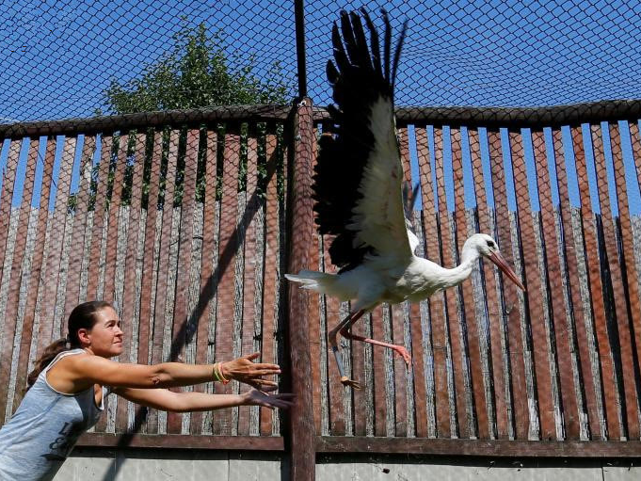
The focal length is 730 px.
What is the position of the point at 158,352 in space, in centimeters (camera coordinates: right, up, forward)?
(-116, -80, 521)

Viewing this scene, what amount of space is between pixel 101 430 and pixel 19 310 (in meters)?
1.17

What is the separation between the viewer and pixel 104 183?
5717 mm

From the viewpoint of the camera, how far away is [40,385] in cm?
293

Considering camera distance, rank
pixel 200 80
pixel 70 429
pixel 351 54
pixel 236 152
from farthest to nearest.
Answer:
pixel 200 80 > pixel 236 152 > pixel 351 54 > pixel 70 429

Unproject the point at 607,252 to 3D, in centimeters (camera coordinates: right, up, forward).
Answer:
(202, -9, 519)

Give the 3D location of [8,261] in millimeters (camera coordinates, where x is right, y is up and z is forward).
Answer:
(-2438, -162, 5661)

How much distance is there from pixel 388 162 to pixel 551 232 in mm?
1766

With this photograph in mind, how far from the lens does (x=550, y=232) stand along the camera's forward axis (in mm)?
5257

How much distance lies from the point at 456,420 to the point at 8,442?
9.88 feet

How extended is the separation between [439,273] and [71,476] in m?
2.90

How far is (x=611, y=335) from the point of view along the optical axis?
200 inches

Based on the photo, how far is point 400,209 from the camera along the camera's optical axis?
14.1ft

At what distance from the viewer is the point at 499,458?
483cm

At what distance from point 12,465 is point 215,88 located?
8052 mm

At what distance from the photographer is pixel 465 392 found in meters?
4.99

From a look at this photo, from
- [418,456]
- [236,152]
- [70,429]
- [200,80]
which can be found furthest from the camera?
[200,80]

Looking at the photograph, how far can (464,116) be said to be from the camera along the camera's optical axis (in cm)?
557

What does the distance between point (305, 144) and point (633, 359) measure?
273cm

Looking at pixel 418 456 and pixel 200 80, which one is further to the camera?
pixel 200 80

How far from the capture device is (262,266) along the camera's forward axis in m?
5.40

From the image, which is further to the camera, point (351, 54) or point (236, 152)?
point (236, 152)

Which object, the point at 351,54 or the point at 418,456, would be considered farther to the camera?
the point at 418,456
